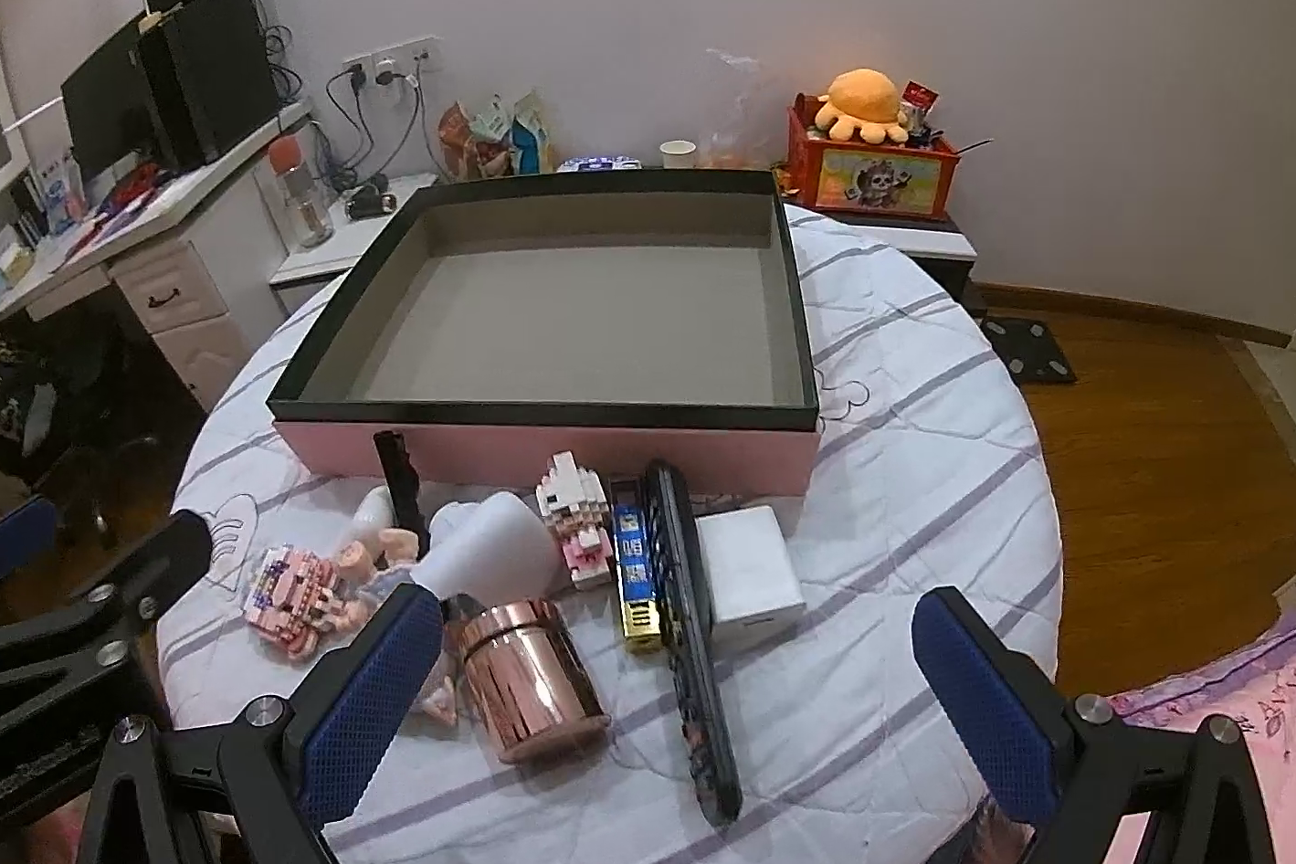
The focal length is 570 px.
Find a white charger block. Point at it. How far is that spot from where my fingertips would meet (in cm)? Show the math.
Where the fingertips would meet: at (678, 587), depth ≈ 12.9 cm
White charger block: at (742, 546), depth ≈ 23.0 cm
Ahead = object depth - fingertip depth = 23.0 - 12.9 = 10.1 cm
Right of the fingertips ≈ 2.7 cm
Down from the fingertips ≈ 1.1 cm
Straight-line distance = √(ahead² + right² + down²) = √(10.1² + 2.7² + 1.1²) = 10.5 cm
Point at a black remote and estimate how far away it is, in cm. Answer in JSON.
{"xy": [686, 604], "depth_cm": 19.6}
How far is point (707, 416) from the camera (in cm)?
23.2
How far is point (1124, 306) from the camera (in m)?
1.43
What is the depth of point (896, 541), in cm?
24.7
